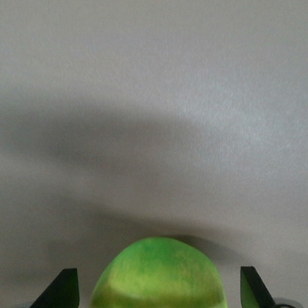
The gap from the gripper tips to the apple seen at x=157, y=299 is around 28 mm.
